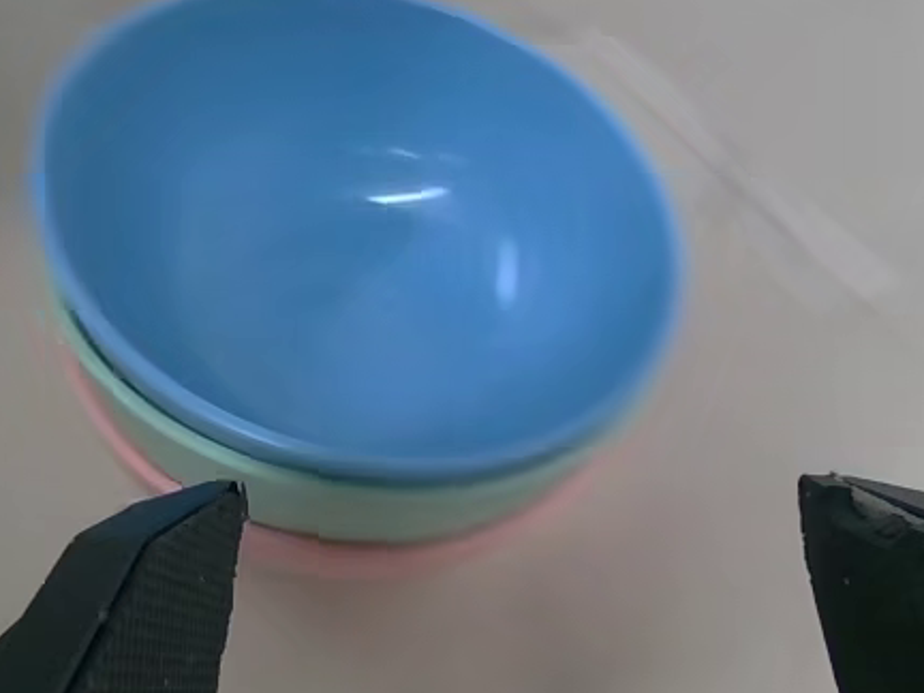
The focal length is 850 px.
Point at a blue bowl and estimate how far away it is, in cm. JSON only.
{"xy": [458, 311], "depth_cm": 25.2}
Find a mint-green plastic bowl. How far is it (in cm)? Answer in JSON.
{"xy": [291, 499], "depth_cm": 17.1}
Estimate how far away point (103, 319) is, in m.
0.160
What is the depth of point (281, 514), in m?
0.179
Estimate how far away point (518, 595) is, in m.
0.232
